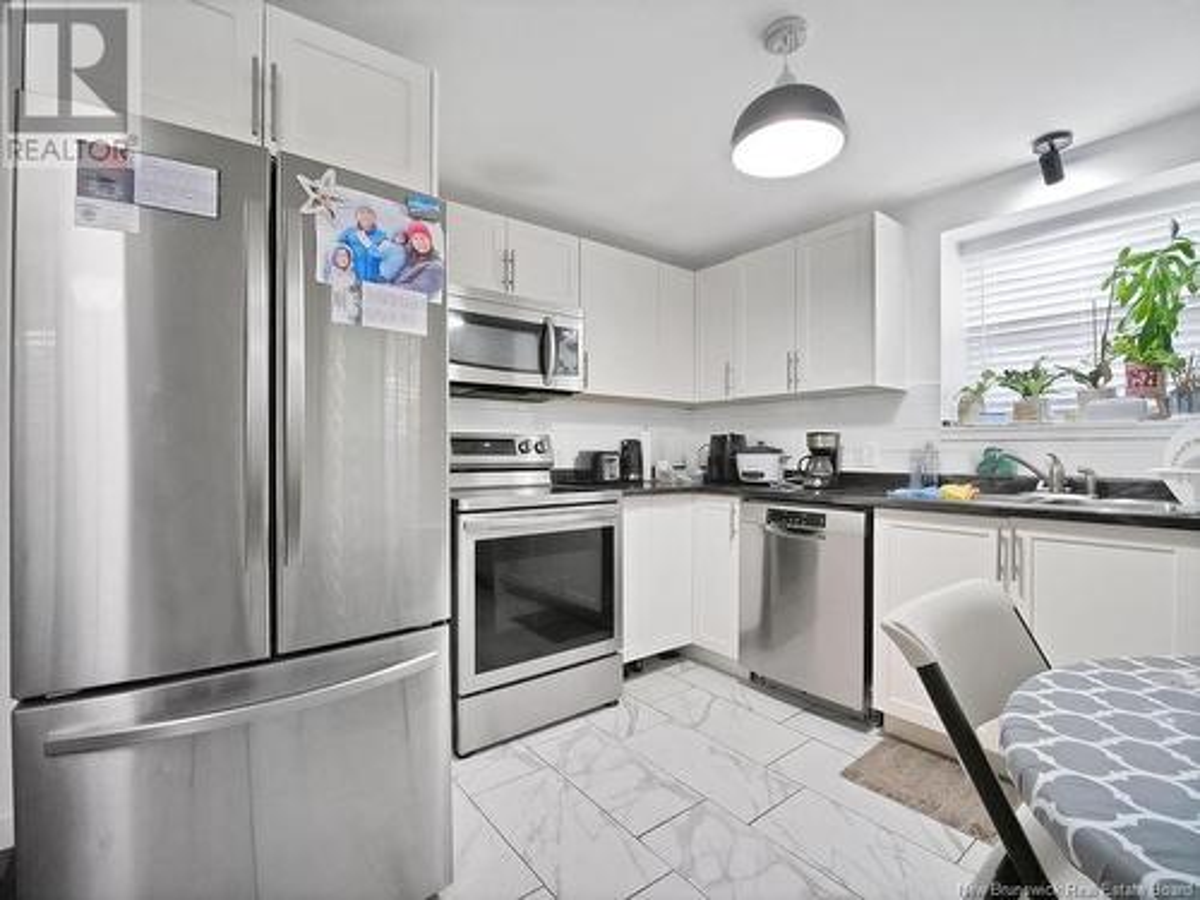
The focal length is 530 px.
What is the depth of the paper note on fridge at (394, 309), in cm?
126.8
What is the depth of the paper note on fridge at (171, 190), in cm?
103.1
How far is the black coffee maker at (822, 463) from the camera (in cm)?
266.4
